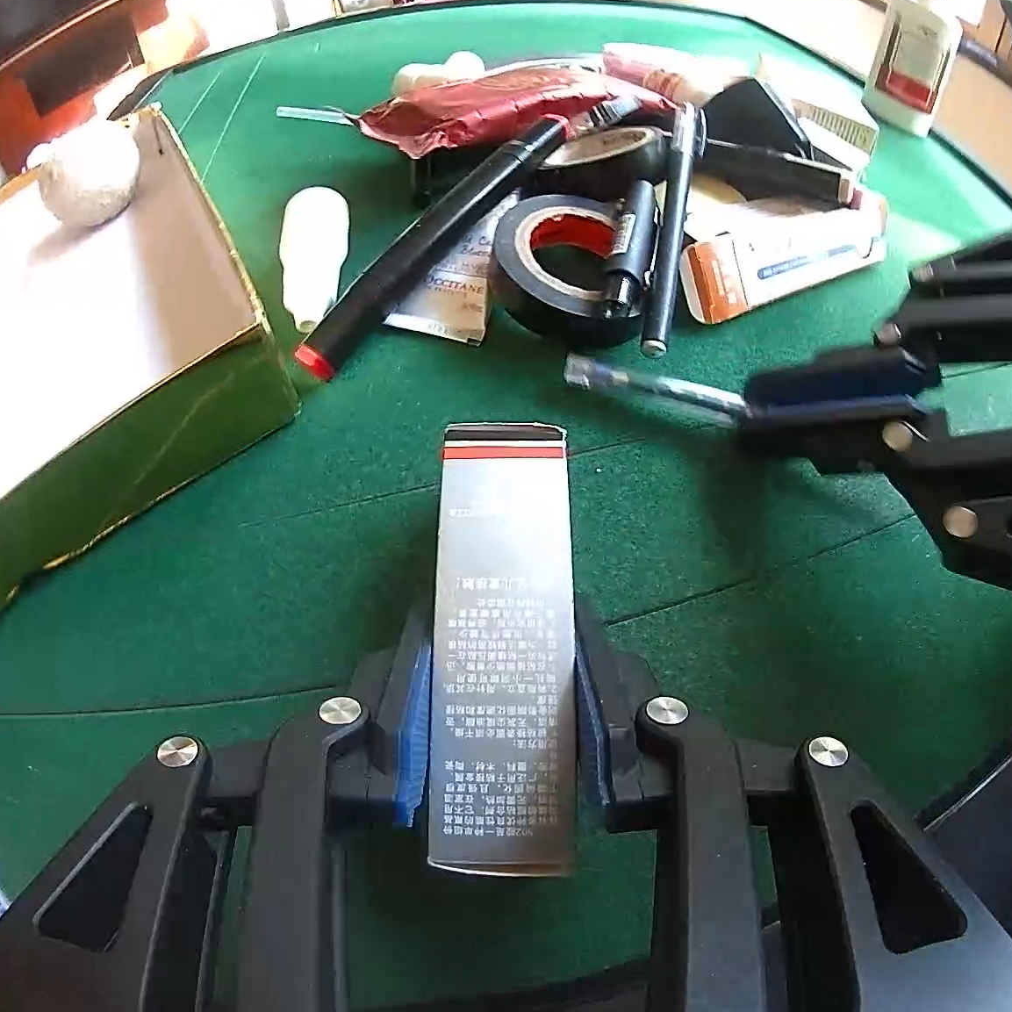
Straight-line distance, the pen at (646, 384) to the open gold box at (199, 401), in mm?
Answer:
Approx. 131 mm.
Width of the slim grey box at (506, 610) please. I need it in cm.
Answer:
Approx. 2.5 cm.
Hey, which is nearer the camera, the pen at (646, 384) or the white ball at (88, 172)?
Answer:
The pen.
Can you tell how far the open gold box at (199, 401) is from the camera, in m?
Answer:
Approx. 0.131 m.
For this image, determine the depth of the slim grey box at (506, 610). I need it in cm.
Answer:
Approx. 9.4 cm.
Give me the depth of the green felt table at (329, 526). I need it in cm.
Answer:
Approx. 15.1 cm.
